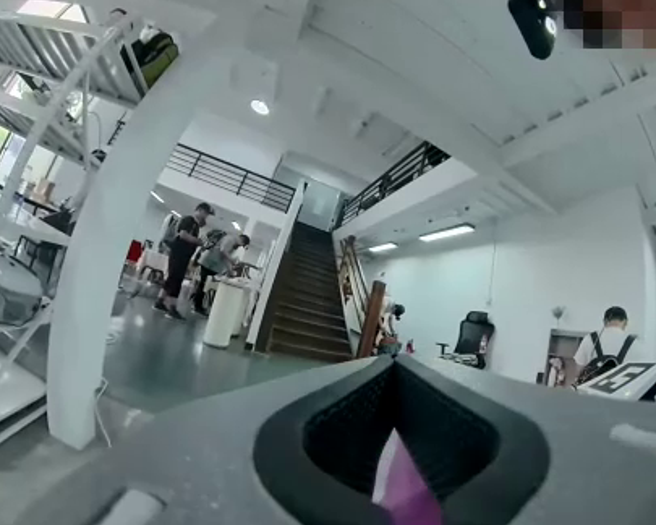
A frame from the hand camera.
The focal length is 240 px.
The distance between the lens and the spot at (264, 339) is 315 cm.
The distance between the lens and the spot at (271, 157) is 758 cm.
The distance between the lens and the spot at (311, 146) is 748 cm.
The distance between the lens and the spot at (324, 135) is 751 cm.
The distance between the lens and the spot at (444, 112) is 164 cm.
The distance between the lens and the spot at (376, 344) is 415 cm.
